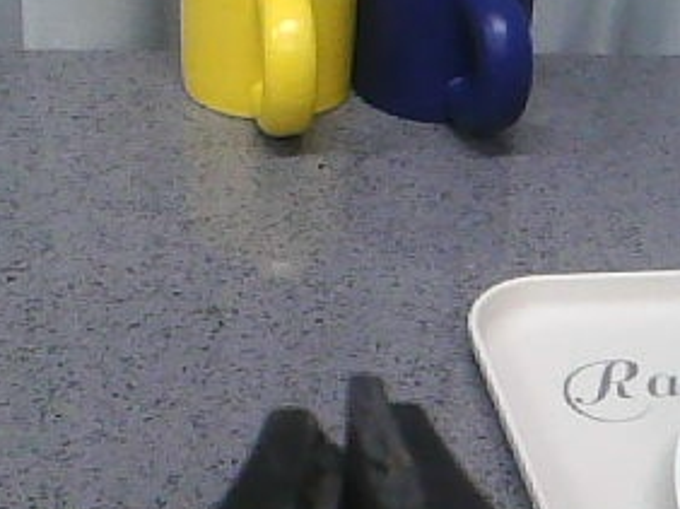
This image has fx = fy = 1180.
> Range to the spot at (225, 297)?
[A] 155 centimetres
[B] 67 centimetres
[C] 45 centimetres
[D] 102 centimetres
[C] 45 centimetres
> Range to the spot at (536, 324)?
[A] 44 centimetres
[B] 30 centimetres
[A] 44 centimetres
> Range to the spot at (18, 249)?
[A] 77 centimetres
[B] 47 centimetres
[B] 47 centimetres
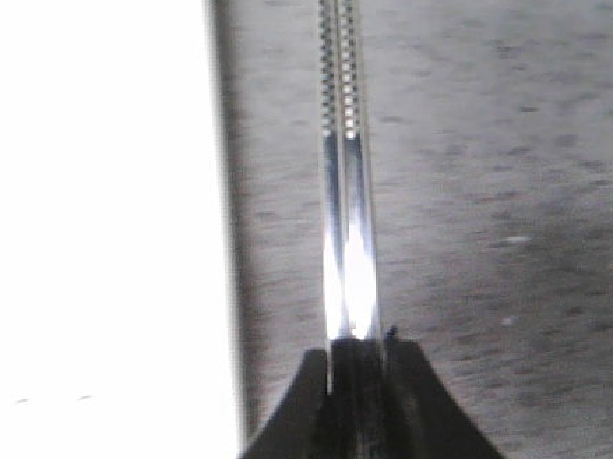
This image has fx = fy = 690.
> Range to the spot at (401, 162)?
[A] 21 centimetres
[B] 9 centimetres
[A] 21 centimetres
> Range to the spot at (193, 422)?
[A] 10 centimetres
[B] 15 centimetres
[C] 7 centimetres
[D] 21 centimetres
[D] 21 centimetres
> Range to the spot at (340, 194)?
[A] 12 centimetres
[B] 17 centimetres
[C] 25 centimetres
[A] 12 centimetres
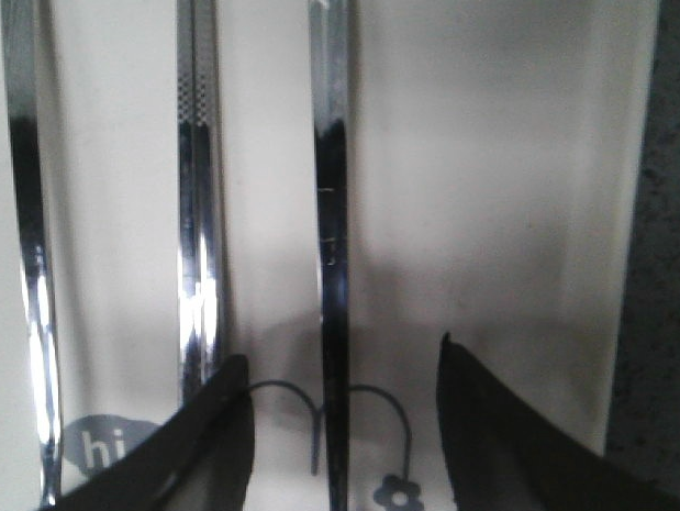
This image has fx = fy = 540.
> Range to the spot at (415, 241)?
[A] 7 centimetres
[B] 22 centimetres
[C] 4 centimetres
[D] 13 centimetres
[D] 13 centimetres
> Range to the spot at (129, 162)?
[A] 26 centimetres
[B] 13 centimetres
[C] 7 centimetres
[B] 13 centimetres
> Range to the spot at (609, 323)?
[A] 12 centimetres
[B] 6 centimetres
[A] 12 centimetres
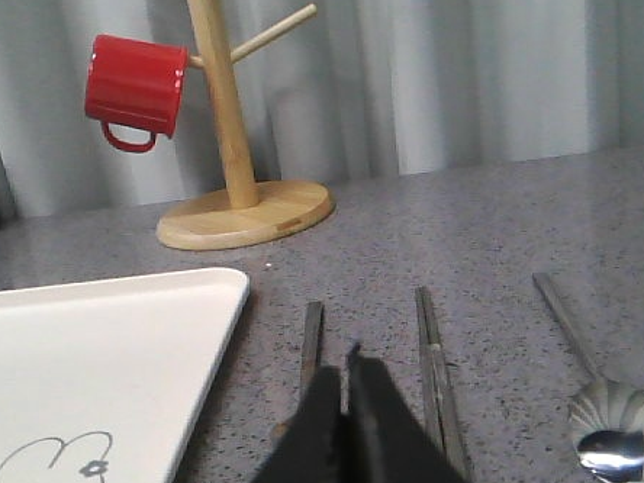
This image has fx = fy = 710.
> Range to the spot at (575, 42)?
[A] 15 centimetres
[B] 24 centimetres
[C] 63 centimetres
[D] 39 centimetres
[C] 63 centimetres
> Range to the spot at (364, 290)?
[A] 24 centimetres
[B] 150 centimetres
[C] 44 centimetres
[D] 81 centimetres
[C] 44 centimetres
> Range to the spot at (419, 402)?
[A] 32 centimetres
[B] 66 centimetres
[A] 32 centimetres
